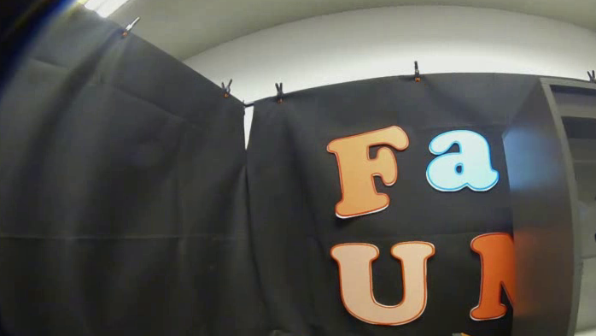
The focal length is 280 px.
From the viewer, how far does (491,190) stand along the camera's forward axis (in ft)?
2.156

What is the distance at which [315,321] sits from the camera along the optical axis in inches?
32.28

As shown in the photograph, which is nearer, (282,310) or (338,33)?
(282,310)

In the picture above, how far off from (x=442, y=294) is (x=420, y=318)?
0.115m

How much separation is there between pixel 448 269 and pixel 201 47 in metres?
3.006

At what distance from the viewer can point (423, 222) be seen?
2.396 ft

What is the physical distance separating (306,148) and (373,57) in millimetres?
1079

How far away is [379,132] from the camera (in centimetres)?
89.3

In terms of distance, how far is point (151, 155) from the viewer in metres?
0.648

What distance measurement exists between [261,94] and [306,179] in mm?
514

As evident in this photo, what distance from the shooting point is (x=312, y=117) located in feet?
3.390

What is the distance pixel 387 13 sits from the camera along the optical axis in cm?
171.7

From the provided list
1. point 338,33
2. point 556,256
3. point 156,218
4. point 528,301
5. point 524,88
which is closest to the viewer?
point 556,256

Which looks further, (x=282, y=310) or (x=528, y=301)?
(x=282, y=310)

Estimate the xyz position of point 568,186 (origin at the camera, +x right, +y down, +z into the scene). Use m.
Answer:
(0.377, 0.009, 0.248)

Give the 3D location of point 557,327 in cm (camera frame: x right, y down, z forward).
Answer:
(40.0, 28.2, 21.1)

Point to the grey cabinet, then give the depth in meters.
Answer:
(546, 231), 0.322 meters

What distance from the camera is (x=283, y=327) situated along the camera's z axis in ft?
2.581
